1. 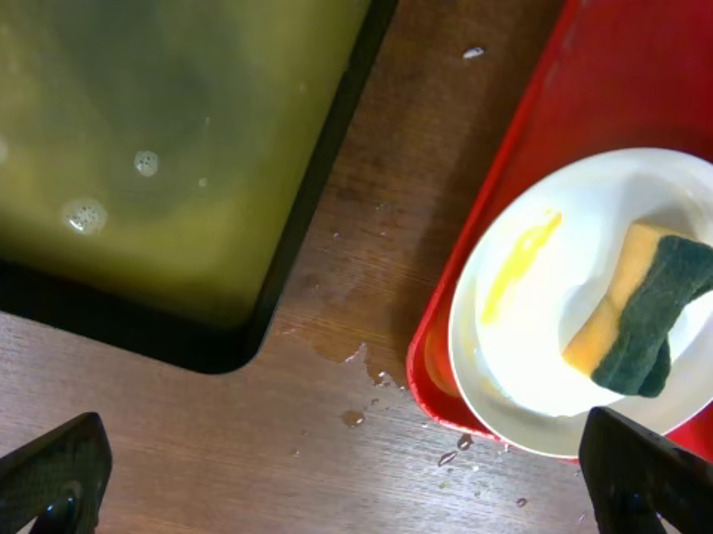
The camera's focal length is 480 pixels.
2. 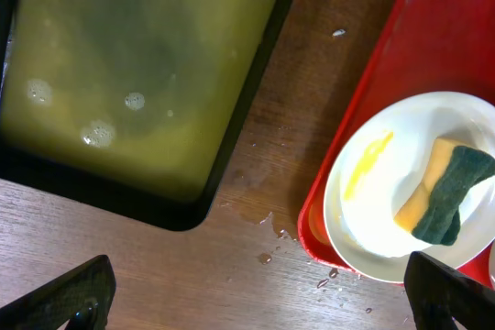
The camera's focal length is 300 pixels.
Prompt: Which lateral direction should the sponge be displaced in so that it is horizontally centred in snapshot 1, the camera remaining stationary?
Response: left

